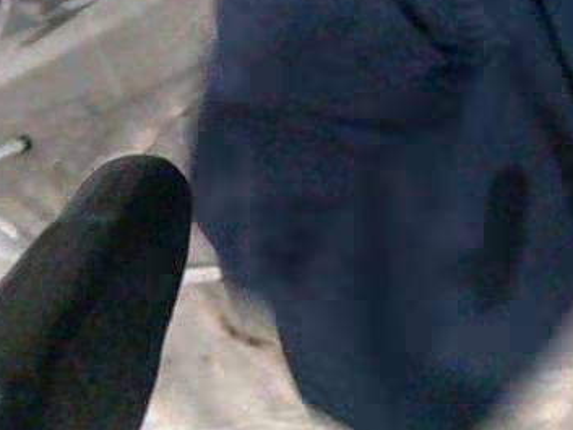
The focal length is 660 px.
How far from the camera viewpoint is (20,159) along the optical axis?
117.5 centimetres

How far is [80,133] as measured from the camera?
122.1cm

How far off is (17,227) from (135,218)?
1064 millimetres

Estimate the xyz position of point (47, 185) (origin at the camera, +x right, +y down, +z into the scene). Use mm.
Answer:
(-391, -50, 1131)

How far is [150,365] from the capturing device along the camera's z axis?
8.9cm

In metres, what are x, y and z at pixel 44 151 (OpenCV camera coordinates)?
(-0.417, -0.112, 1.188)

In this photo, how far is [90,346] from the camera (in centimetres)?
6.9

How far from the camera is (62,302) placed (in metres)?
0.067

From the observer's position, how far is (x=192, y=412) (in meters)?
0.891

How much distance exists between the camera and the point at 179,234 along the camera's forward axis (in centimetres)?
9.8

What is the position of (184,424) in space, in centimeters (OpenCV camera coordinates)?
(-12.9, 26.7, 88.3)

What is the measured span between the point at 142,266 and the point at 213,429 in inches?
33.11

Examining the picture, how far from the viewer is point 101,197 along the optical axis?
85mm

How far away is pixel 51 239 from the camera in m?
0.076
